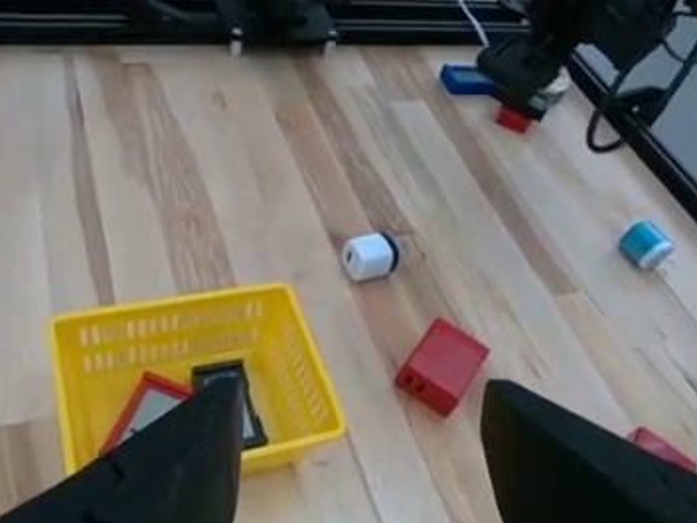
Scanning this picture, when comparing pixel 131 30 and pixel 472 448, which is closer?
pixel 472 448

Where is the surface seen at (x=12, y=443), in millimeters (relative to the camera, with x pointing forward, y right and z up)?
(363, -201, -108)

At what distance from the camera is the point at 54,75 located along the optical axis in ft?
1.940

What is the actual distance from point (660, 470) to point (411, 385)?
0.380m

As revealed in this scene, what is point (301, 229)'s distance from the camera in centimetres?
53.9

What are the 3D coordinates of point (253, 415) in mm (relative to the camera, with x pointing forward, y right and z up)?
(397, -60, -98)

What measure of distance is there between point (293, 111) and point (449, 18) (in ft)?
1.000

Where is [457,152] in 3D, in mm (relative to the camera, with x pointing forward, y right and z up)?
(666, 109, 110)

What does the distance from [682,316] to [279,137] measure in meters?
0.401

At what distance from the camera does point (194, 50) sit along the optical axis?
672 millimetres

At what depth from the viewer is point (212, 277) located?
18.99 inches

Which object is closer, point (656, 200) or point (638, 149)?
point (656, 200)

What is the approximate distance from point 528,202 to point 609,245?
0.281 ft

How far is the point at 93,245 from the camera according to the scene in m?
0.474

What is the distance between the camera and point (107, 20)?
0.643 m

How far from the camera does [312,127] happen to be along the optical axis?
0.635m

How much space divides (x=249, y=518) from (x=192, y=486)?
32.6 centimetres

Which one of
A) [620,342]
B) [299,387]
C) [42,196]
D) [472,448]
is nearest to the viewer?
[299,387]

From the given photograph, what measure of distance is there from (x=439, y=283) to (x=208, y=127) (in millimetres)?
258

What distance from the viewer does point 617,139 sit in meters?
0.755

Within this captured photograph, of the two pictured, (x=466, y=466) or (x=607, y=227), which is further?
(x=607, y=227)

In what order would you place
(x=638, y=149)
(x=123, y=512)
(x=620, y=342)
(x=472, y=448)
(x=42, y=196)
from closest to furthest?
(x=123, y=512) → (x=472, y=448) → (x=42, y=196) → (x=620, y=342) → (x=638, y=149)

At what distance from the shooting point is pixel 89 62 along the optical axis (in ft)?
2.026
